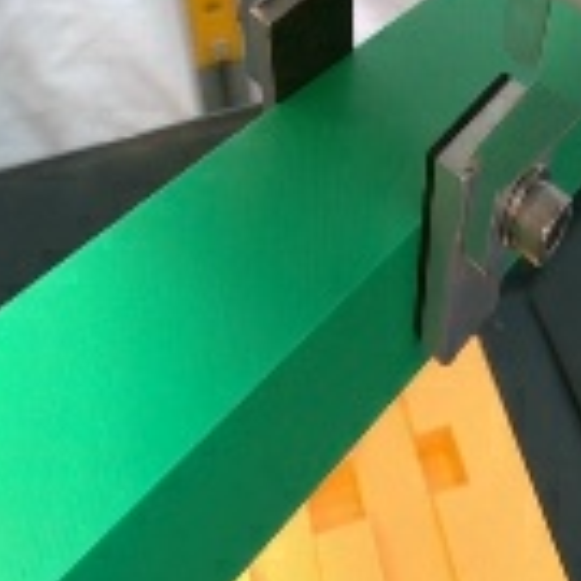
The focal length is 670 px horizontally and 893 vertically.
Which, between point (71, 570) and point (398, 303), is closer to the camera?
point (71, 570)

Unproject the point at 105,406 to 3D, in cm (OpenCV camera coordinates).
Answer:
(-3.0, 1.4, 11.0)

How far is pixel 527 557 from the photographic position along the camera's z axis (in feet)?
1.187

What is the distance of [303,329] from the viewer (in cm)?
11.6

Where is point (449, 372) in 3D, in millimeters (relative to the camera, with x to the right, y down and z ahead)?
(104, 40, 431)

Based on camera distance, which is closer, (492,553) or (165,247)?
(165,247)

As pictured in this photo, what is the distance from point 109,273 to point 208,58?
14.74 inches

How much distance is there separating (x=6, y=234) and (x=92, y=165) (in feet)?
0.201

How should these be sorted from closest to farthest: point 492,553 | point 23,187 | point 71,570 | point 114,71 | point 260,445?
point 71,570
point 260,445
point 492,553
point 23,187
point 114,71

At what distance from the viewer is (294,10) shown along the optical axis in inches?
5.91

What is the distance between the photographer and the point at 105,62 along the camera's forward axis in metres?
0.510

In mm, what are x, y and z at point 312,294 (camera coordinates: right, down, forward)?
(4, 1, 121)

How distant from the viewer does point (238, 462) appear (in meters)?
0.115

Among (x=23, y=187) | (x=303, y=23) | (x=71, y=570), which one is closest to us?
(x=71, y=570)

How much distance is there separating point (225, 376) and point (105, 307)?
0.084 feet

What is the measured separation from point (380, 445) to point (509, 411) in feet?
0.386

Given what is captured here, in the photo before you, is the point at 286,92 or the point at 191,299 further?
the point at 286,92

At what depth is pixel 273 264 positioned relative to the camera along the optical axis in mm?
127

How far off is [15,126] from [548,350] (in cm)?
41.6

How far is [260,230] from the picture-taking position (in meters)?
0.132

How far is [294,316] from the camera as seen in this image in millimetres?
118

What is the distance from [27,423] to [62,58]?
1.421ft

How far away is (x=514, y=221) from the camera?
12.6 cm
